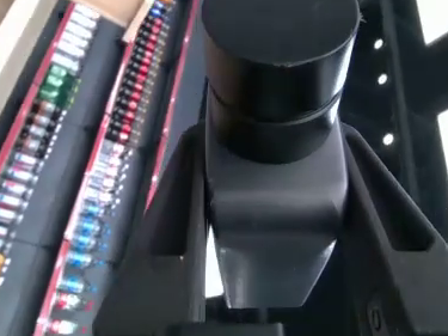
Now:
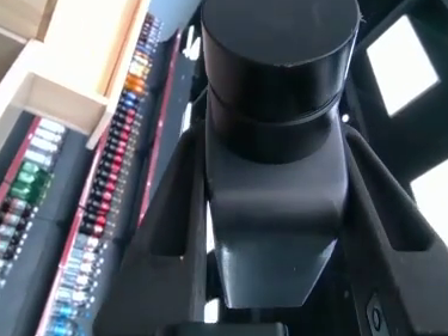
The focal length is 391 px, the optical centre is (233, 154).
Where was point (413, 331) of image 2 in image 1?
on the gripper
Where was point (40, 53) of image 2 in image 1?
out of view
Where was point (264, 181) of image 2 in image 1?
moved
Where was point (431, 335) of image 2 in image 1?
on the gripper
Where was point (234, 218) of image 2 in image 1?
on the gripper
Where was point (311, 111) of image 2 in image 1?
on the gripper
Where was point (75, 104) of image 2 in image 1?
out of view
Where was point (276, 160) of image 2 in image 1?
on the gripper
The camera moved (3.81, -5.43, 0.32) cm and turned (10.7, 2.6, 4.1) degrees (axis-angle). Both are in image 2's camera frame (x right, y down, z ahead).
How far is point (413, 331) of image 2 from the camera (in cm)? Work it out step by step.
Same point in image 1: it moves with the camera, so can't triangulate
Depth ~ 6.6 cm
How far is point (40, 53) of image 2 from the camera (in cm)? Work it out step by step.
Same point in image 1: out of view, so can't triangulate
Depth ~ 72.9 cm
